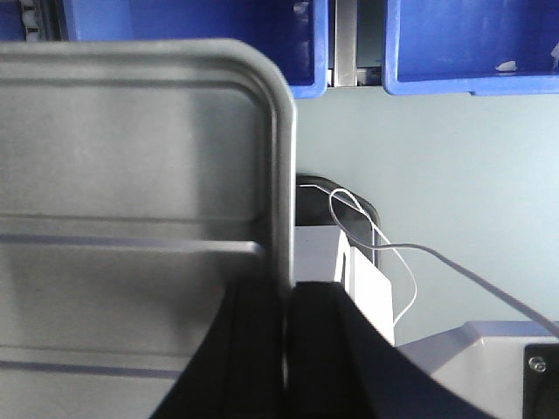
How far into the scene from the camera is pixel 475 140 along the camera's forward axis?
976 mm

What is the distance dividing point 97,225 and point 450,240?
1032 mm

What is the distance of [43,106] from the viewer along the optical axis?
13.0cm

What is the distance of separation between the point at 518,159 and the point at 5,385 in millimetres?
1039

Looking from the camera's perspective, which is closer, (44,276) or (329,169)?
(44,276)

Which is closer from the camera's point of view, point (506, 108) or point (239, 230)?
point (239, 230)

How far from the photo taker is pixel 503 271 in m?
1.116

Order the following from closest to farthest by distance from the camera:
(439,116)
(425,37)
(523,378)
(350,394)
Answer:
(350,394), (523,378), (425,37), (439,116)

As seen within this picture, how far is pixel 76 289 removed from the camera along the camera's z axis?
14.4 cm

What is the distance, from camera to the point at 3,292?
14.8 centimetres

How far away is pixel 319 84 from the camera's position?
1.764 ft

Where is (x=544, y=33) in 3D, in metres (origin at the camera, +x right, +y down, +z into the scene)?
(0.416, -0.253, 0.686)

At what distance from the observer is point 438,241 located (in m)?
1.092

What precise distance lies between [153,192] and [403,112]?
93.9 cm

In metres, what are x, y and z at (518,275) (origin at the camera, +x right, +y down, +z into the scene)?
(0.615, 0.209, 1.124)

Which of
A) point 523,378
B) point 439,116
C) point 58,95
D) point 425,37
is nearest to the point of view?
point 58,95

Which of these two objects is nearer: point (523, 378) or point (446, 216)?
point (523, 378)

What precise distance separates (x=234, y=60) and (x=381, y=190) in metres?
0.929

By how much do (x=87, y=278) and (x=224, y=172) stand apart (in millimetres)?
59

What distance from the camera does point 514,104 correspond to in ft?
3.326

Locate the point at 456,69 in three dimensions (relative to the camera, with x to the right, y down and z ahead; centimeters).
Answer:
(29.8, -21.1, 73.5)

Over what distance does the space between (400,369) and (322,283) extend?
0.040 meters

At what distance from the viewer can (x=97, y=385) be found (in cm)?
15.2
